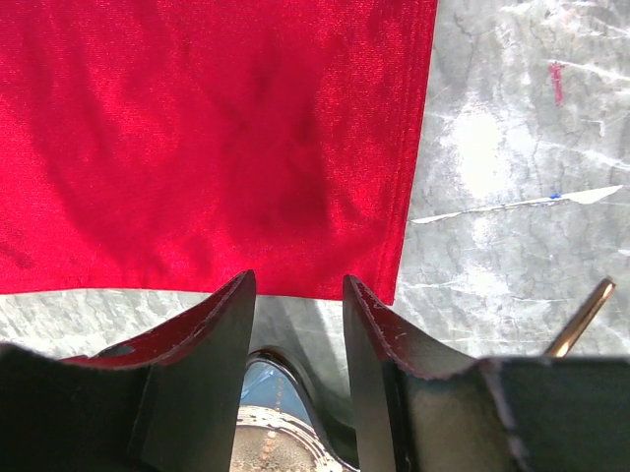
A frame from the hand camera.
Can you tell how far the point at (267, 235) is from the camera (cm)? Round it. Roughly 18 centimetres.
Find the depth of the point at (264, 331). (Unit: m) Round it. It's roughly 0.20 metres from the lens.
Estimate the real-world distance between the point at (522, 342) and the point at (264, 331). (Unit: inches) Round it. Around 5 inches, point to point.
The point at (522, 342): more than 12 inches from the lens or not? No
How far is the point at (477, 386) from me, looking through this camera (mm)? Maybe 38 millimetres.
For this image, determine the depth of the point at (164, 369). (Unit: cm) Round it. Close to 6 centimetres.
